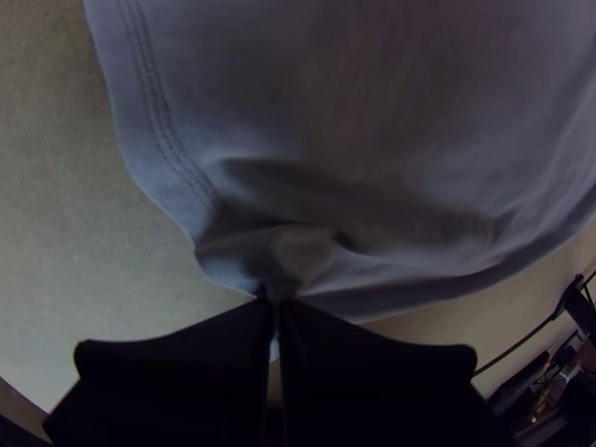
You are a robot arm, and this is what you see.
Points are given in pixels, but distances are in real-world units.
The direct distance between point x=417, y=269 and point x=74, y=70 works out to 16.3 centimeters.
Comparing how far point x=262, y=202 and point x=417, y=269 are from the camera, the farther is point x=417, y=269.
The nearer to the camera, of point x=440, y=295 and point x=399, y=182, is point x=399, y=182.
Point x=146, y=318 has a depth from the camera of 11.6 centimeters.
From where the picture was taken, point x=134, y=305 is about 11.2 centimeters away.
